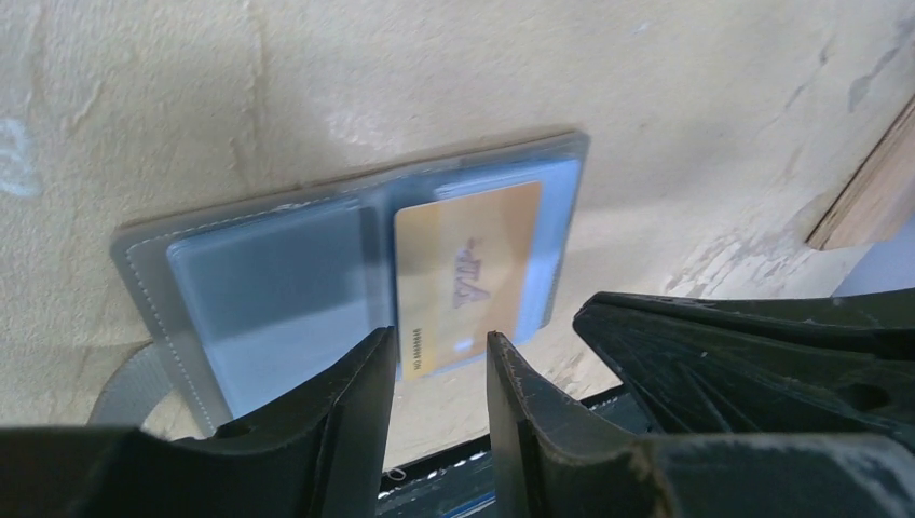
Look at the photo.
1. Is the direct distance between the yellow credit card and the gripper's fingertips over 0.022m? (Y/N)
Y
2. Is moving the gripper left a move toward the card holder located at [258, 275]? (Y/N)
Y
